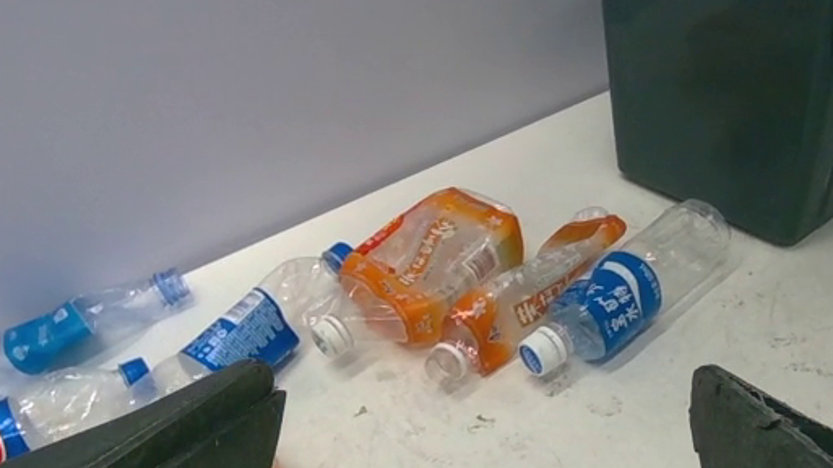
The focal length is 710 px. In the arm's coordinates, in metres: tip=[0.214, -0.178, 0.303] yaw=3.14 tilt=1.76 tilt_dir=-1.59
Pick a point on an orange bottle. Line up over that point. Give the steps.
Orange bottle: pixel (500, 311)
Going straight down, the gripper lands: below the picture
Offset right in the picture ≈ -0.024 m
Offset up in the picture ≈ 0.303 m
Picture right, in the arm's axes = (cos(yaw), sin(yaw)) = (cos(3.14), sin(3.14)) = (-1.000, 0.002)
Picture up, in the arm's axes = (-sin(yaw), cos(yaw)) = (-0.002, -1.000)
Move = offset right × picture right + offset up × picture up = -0.024 × (-1.000, 0.002) + 0.303 × (-0.002, -1.000) = (0.023, -0.303) m
Target = tip + move = (0.214, -0.178) + (0.023, -0.303) = (0.237, -0.481) m
Length of the move = √(0.023² + (-0.303)²) = 0.304 m
Lined up to begin with (within 0.02 m)? 0.304 ≥ 0.02, so no
